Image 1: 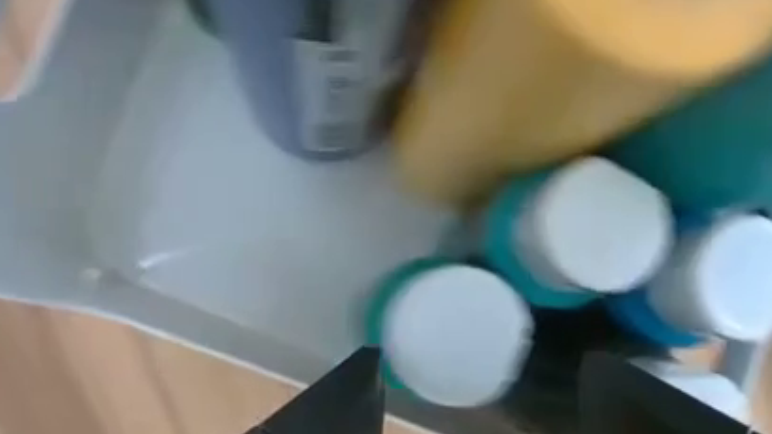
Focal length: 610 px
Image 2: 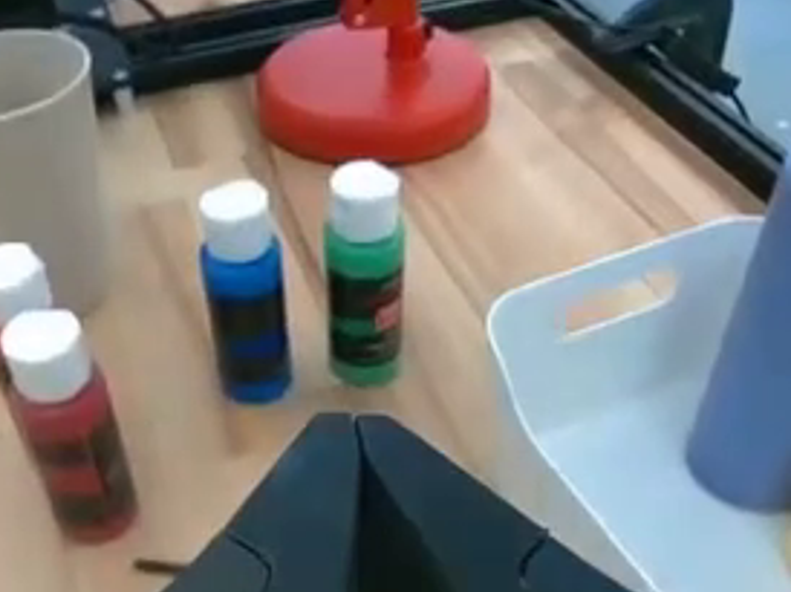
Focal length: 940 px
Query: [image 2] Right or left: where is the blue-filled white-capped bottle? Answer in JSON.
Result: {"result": "left"}
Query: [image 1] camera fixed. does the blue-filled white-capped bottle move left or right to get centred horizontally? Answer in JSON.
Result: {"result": "left"}
